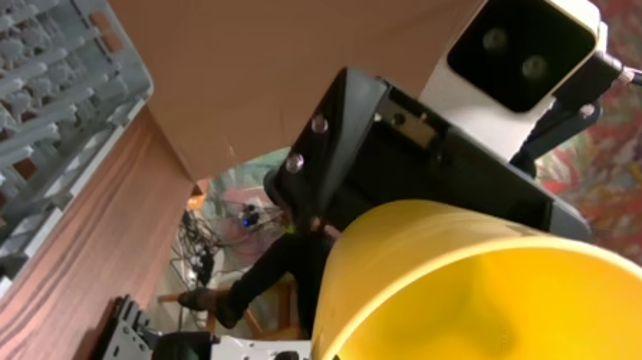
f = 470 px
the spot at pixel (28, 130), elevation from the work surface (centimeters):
4
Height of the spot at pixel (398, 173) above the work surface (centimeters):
41
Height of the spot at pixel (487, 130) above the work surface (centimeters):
45
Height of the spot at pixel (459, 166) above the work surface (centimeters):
43
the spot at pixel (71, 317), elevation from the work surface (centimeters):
0
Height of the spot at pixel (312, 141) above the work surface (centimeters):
38
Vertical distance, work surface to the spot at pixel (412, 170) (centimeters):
42
